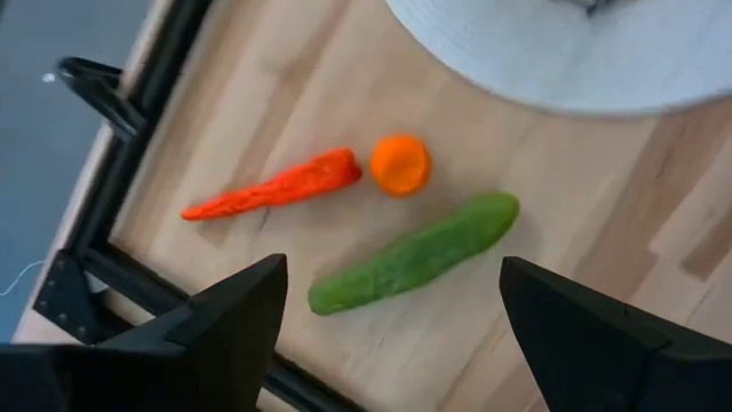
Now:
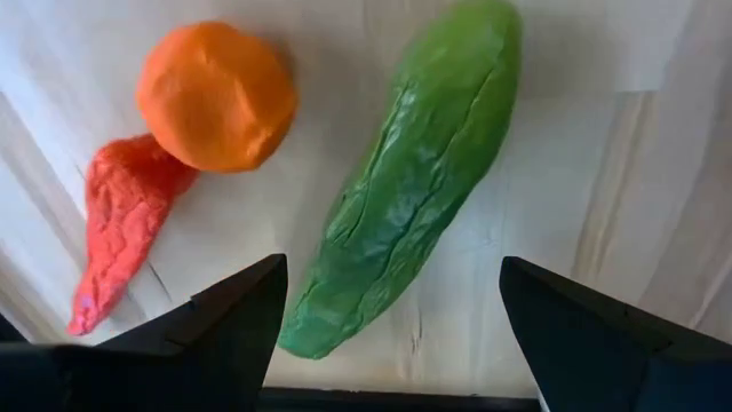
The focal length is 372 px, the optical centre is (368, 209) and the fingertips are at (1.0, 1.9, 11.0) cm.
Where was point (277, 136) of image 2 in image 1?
[413, 191]
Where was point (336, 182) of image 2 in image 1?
[405, 229]
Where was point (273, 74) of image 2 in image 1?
[426, 173]
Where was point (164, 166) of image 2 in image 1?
[351, 172]
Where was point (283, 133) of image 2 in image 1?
[417, 191]
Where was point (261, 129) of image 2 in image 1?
[415, 184]
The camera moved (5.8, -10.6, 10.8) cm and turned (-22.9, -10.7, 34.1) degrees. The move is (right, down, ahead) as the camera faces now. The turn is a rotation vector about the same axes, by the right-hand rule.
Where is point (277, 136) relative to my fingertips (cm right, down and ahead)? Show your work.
In image 1: (413, 191)
Lens distortion: small
With the camera's turn undone = (413, 191) rotated by (22.9, 10.7, -34.1) degrees = (423, -14)
Parallax in y = -14 - 136 = -150 px
Pixels from centre = -14 - 209 = -223 px
Depth = (focal length × move down - pixels from centre × move ahead) / parallax = (372 × (-10.6) - (-223) × 10.8) / (-150) = (-3943.2 - (-2408.4)) / (-150) = -1534.8 / (-150) = 10.2 cm
Right of the camera = (x - centre x) × depth / focal length = (277 - 368) × 10.2 / 372 = -2.5 cm
Down from the camera = (y - centre y) × depth / focal length = (136 - 209) × 10.2 / 372 = -2.0 cm
Offset = (right, down, depth) - fingertips = (-2.5, -2.0, 10.2) - (1.0, 1.9, 11.0) = (-3.5, -3.9, -0.8) cm
Between the fingers? no
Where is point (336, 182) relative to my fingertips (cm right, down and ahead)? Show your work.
In image 1: (405, 229)
Lens distortion: small
With the camera's turn undone = (405, 229) rotated by (22.9, 10.7, -34.1) degrees = (438, 32)
Parallax in y = 32 - 182 = -150 px
Pixels from centre = 32 - 209 = -177 px
Depth = (focal length × move down - pixels from centre × move ahead) / parallax = (372 × (-10.6) - (-177) × 10.8) / (-150) = (-3943.2 - (-1911.6)) / (-150) = -2031.6 / (-150) = 13.5 cm
Right of the camera = (x - centre x) × depth / focal length = (336 - 368) × 13.5 / 372 = -1.2 cm
Down from the camera = (y - centre y) × depth / focal length = (182 - 209) × 13.5 / 372 = -1.0 cm
Offset = (right, down, depth) - fingertips = (-1.2, -1.0, 13.5) - (1.0, 1.9, 11.0) = (-2.2, -2.9, 2.5) cm
Between the fingers? no
